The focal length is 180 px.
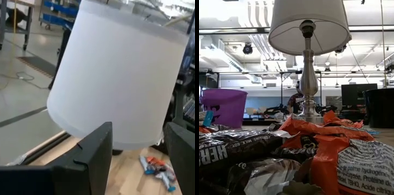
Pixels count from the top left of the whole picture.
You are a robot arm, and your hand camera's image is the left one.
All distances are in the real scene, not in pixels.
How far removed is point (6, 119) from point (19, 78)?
1148 mm

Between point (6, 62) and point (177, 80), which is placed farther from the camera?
point (6, 62)

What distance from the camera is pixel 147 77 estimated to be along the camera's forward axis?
26.2 centimetres

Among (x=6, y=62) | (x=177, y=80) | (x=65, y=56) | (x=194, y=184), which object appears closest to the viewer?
(x=194, y=184)

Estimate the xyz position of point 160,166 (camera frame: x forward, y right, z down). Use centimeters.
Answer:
(67.0, 25.3, 27.7)

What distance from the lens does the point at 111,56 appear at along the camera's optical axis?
0.254m

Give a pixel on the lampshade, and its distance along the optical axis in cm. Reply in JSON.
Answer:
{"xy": [117, 76], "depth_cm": 26.1}

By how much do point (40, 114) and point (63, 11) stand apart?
4.805m

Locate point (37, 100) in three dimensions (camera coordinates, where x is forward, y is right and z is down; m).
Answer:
(2.601, -0.821, 0.042)

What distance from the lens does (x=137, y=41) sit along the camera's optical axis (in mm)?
243

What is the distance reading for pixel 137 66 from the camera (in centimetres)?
25.5

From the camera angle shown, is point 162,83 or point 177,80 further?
point 177,80

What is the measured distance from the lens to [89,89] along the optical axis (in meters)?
0.276

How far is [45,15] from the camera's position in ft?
20.277

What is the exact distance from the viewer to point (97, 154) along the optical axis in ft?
0.230

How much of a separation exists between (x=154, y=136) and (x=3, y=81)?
9.627 feet

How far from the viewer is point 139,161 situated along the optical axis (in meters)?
0.694

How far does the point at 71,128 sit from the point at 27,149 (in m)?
1.620
